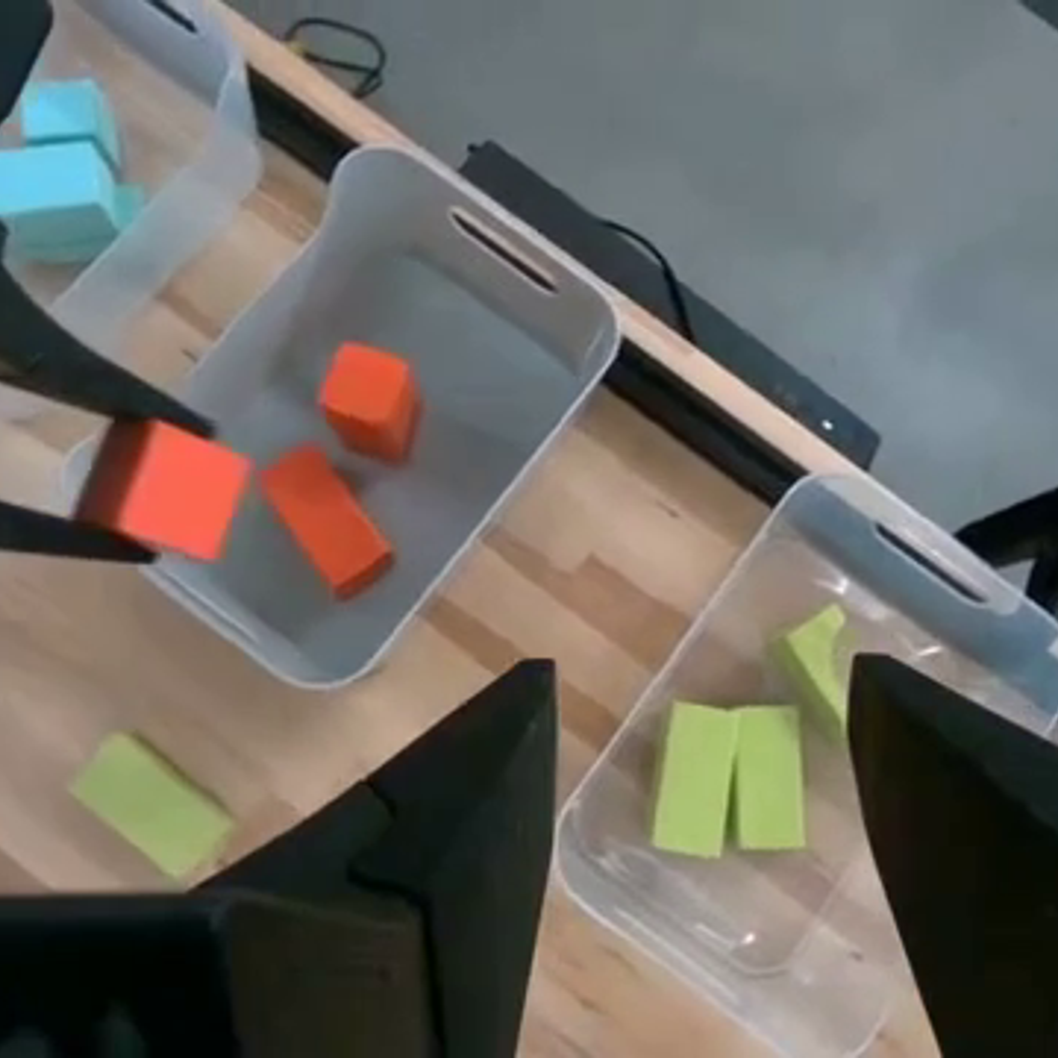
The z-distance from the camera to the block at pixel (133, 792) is 16 in.
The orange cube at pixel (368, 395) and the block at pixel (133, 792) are 8 in apart.
